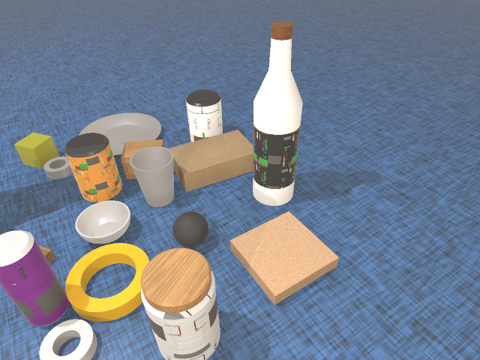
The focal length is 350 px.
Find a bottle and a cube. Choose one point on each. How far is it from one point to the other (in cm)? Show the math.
Bottle: at (277, 123), depth ≈ 52.5 cm
Cube: at (37, 150), depth ≈ 70.9 cm
Gap across the image ≈ 46.8 cm
Depth gap = 70.9 - 52.5 = 18.4 cm
Straight-line distance = sqrt(gap across the image^2 + depth gap^2) = sqrt(46.8^2 + 18.4^2) = 50.3 cm
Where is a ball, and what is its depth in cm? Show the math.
Location: (190, 229)
Opposite edges: (172, 229), (208, 229)
Apparent size = 208 - 172 = 36 px
True size ≈ 5.3 cm
Depth = focal length * true size / apparent size = 350 * 5.3 / 36 = 51.5 cm
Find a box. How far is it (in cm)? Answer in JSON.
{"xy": [212, 160], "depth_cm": 66.8}
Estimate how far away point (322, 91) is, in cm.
99.2
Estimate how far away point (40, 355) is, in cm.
41.2
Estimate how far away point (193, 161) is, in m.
0.665
